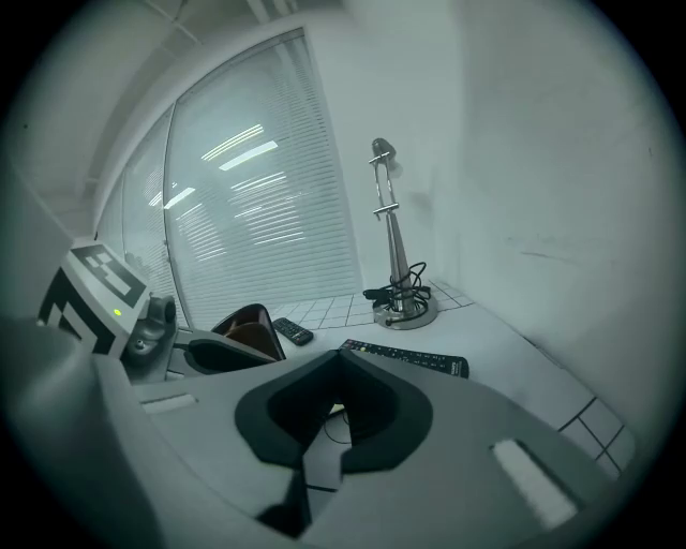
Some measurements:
Would the spot at x=453, y=260 be farther from the viewpoint than the spot at x=430, y=347? (yes/no) Answer: Yes
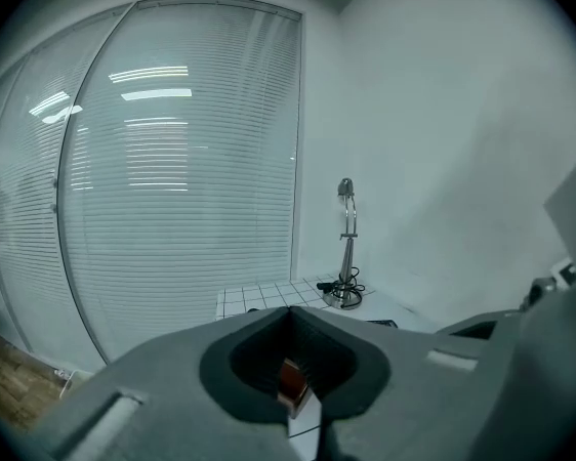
Would the spot at x=258, y=170 be farther from the viewpoint than the spot at x=362, y=338? (yes/no) Answer: Yes
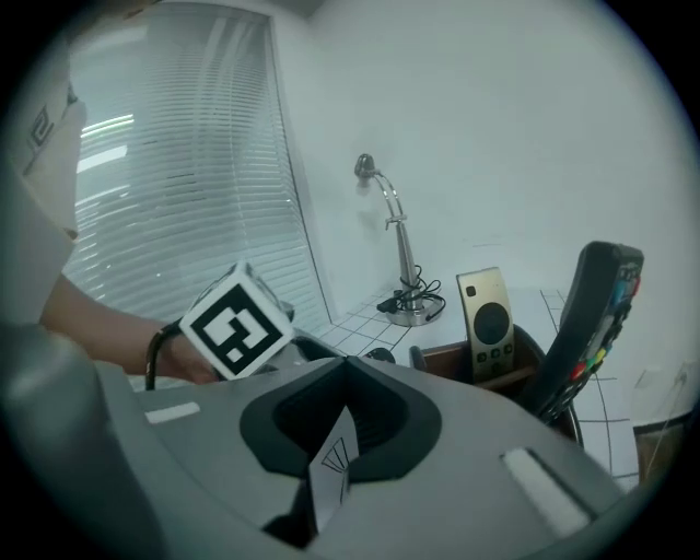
Would the spot at x=386, y=212 be farther from the viewpoint than the spot at x=499, y=313? (yes/no) Answer: Yes
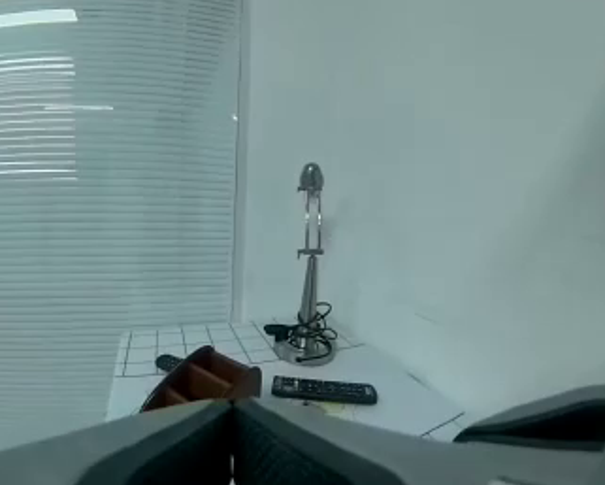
Would the spot at x=370, y=348 be farther from the viewpoint than the spot at x=147, y=351? (yes/no) Answer: Yes
